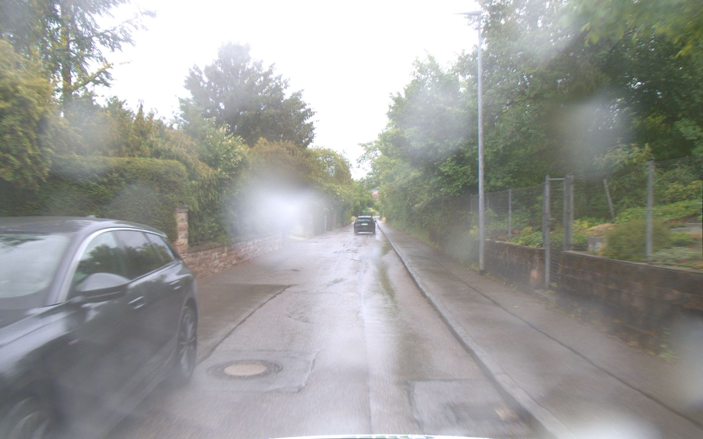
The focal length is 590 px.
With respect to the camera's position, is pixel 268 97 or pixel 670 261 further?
pixel 268 97

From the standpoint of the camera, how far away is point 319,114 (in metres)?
26.8

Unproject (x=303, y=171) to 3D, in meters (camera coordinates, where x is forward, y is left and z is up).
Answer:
(27.22, 2.47, 1.97)

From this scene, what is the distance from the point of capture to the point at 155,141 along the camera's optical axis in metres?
13.0

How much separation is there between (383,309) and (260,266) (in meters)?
8.42

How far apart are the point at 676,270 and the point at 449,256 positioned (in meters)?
14.2

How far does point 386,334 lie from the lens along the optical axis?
25.8ft

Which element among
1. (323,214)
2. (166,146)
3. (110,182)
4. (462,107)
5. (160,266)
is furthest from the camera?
(323,214)

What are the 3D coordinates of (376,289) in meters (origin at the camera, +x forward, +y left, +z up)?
(12.88, -0.42, -1.53)

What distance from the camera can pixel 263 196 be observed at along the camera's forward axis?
19.9 meters

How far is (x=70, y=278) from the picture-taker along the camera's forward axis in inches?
162

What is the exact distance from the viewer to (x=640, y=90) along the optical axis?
16.6 metres

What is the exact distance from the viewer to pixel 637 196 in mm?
13268

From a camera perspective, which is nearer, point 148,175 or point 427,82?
point 148,175

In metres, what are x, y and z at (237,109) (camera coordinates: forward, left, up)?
(23.73, 4.80, 4.09)

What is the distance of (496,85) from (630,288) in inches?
571

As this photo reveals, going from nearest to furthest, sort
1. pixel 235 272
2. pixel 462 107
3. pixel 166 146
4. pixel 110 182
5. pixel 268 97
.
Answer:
pixel 110 182
pixel 166 146
pixel 235 272
pixel 462 107
pixel 268 97

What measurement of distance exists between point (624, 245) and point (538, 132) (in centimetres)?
848

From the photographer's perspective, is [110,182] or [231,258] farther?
[231,258]

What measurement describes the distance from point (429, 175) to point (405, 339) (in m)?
11.1

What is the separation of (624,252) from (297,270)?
36.6 feet

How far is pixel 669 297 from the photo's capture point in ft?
19.4

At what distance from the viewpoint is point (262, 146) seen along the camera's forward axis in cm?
2250
